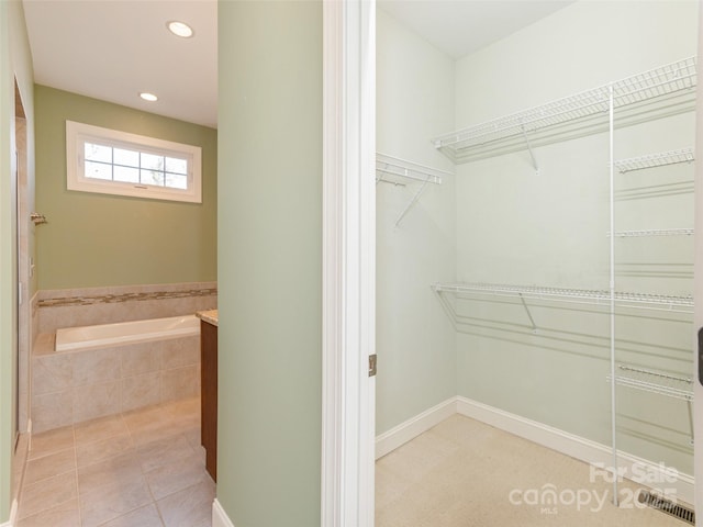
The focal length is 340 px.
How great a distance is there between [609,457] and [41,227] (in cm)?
454

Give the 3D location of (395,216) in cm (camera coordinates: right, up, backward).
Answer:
(28, 29, -212)

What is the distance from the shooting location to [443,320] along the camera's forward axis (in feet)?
8.07

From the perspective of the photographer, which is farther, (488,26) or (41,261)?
(41,261)

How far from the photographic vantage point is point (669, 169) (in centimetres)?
167

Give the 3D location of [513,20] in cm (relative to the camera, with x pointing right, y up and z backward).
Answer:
(99, 148, -208)

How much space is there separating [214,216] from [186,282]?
840 millimetres

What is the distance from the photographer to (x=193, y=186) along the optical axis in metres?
3.92

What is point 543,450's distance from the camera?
2.07 m

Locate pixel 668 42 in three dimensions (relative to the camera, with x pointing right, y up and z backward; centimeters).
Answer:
(153, 107, -165)

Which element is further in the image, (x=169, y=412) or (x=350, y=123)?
(x=169, y=412)

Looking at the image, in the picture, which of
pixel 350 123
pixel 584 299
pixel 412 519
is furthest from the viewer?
pixel 584 299

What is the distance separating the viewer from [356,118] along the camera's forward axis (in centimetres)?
88

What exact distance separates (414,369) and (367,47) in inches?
73.9

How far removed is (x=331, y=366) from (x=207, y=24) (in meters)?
2.37

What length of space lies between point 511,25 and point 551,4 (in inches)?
9.0

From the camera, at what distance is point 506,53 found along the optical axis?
2238mm

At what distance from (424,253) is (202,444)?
1.81m

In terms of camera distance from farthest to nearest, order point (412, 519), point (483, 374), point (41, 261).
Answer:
point (41, 261)
point (483, 374)
point (412, 519)

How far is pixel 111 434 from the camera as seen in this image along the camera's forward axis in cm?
236

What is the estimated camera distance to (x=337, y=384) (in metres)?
0.88

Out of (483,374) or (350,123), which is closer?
(350,123)

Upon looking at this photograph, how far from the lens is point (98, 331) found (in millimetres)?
3197
